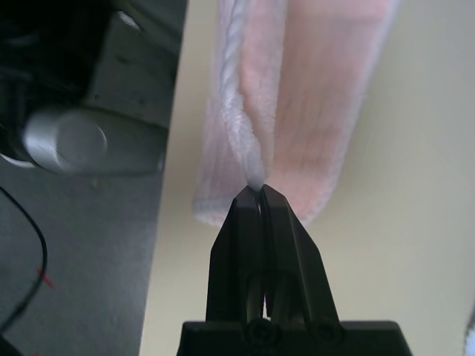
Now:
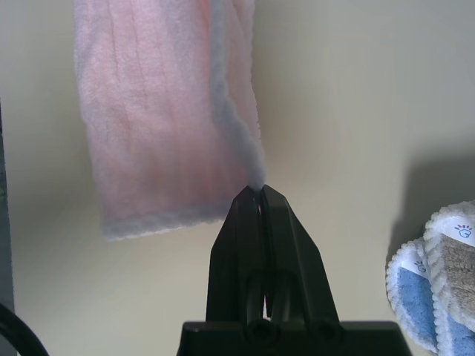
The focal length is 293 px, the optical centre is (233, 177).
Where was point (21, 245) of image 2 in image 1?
[162, 235]
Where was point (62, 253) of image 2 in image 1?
[189, 247]
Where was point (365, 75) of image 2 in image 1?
[469, 143]
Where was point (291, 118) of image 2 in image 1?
[392, 171]
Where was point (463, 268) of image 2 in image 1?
out of view
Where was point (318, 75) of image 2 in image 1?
[423, 138]
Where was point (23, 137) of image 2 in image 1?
[180, 155]
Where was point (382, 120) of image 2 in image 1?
out of view
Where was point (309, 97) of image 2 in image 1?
[411, 156]
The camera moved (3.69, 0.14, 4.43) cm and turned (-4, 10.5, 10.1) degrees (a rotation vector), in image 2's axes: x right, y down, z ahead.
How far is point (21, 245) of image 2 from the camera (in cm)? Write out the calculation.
Same point in image 1: (162, 235)
Lens distortion: small
Corrected for the turn = (162, 235) rotated by (4, -10.5, -10.1) degrees = (114, 234)
Parallax in x = 114 - 21 = 93 px
Pixels from centre = 114 - 233 = -119 px
Depth = (focal length × move right - pixels from centre × move ahead) / parallax = (293 × 3.69 - (-119) × 4.43) / 93 = (1081.17 - (-527.17)) / 93 = 1608.34 / 93 = 17.3 cm
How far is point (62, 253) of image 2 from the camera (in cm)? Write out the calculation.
Same point in image 1: (189, 247)
Lens distortion: small
Corrected for the turn = (189, 247) rotated by (4, -10.5, -10.1) degrees = (145, 240)
Parallax in x = 145 - 62 = 83 px
Pixels from centre = 145 - 233 = -88 px
Depth = (focal length × move right - pixels from centre × move ahead) / parallax = (293 × 3.69 - (-88) × 4.43) / 83 = (1081.17 - (-389.84)) / 83 = 1471.01 / 83 = 17.7 cm
